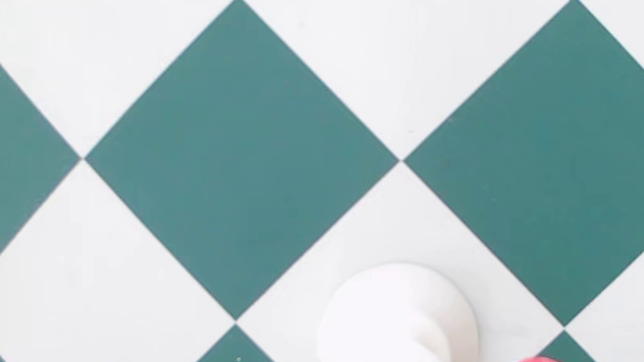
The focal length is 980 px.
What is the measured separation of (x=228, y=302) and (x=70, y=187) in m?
0.033

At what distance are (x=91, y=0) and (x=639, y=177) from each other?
0.095 metres

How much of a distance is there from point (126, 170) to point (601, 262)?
0.257 feet

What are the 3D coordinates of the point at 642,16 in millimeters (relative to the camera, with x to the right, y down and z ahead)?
(50, -26, 146)

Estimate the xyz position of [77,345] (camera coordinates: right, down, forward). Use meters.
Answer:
(-0.043, 0.028, 0.162)

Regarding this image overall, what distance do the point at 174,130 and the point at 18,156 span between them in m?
0.030

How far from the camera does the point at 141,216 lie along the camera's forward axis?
158 millimetres

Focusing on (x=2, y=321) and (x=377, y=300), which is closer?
(x=377, y=300)

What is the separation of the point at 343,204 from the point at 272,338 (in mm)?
25

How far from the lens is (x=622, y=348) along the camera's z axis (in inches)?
5.90

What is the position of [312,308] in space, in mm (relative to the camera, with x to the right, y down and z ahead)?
(-2, 20, 156)

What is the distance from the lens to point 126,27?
0.513 ft

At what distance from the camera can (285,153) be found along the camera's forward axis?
0.507ft

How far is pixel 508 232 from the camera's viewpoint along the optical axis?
0.495 ft

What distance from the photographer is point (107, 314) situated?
6.31 inches

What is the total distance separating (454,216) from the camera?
0.498 feet

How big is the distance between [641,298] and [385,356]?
49 mm

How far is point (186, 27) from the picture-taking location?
0.509 feet

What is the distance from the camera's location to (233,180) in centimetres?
15.6
